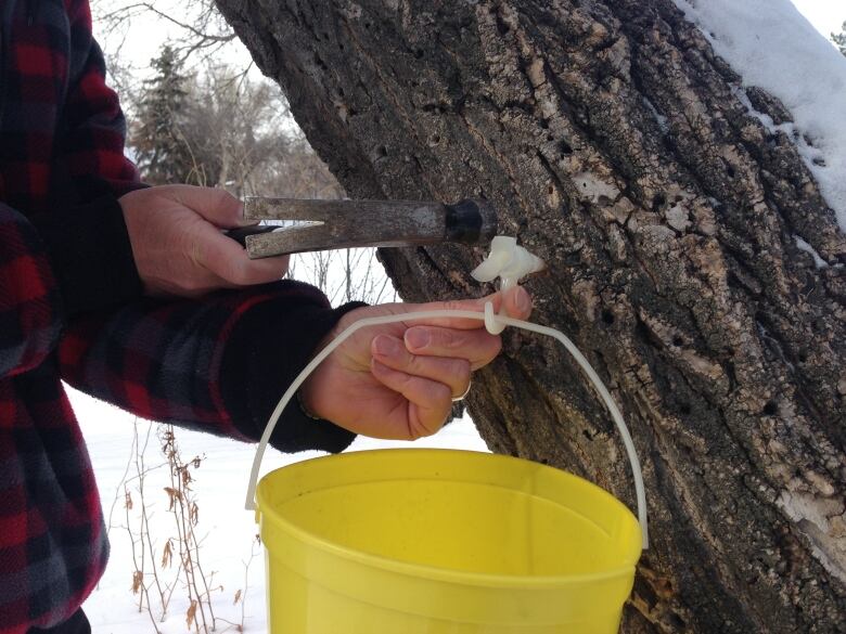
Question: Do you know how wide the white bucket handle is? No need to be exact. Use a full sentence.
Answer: Edge to edge, the white bucket handle spans 17 cm.

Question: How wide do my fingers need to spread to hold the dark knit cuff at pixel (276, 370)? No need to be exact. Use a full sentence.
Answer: In reality, the dark knit cuff at pixel (276, 370) is 9 cm wide.

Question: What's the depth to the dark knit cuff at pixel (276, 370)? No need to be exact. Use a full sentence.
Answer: Looking through the camera, the dark knit cuff at pixel (276, 370) is about 67 cm away.

